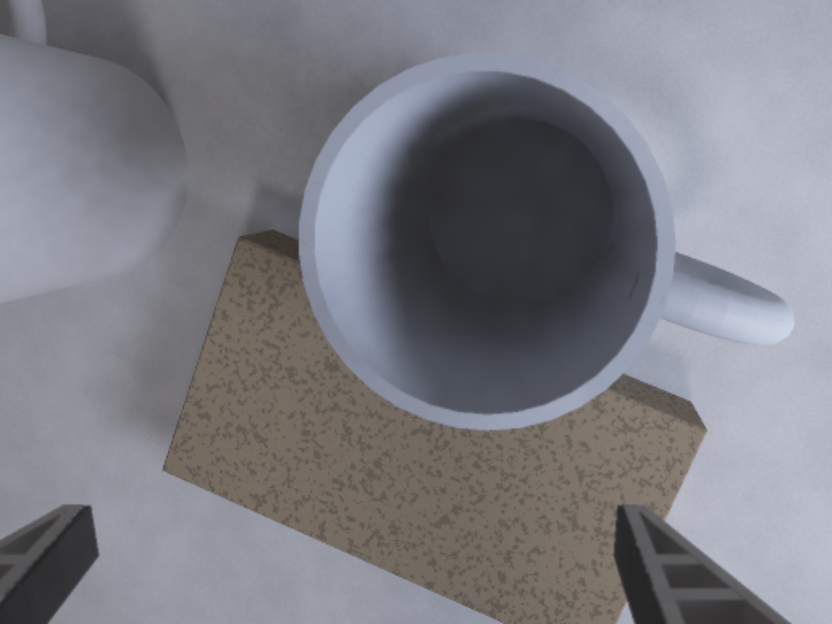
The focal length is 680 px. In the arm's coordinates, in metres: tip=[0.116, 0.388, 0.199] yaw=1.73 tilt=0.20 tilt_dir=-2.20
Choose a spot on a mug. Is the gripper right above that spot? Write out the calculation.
Mug: pixel (503, 244)
Where the gripper would land: (466, 338)
Offset right in the image ≈ 0.008 m
Offset up in the image ≈ 0.027 m
Image right, in the arm's axes = (cos(yaw), sin(yaw)) = (cos(1.73), sin(1.73)) = (-0.159, 0.987)
Image up, in the arm's axes = (-sin(yaw), cos(yaw)) = (-0.987, -0.159)
Move = offset right × image right + offset up × image up = 0.008 × (-0.159, 0.987) + 0.027 × (-0.987, -0.159) = (-0.028, 0.004) m
Target = tip + move = (0.116, 0.388) + (-0.028, 0.004) = (0.088, 0.392) m
Length of the move = √((-0.028)² + 0.004²) = 0.028 m
Lined up (within 0.02 m)? 0.028 ≥ 0.02, so no
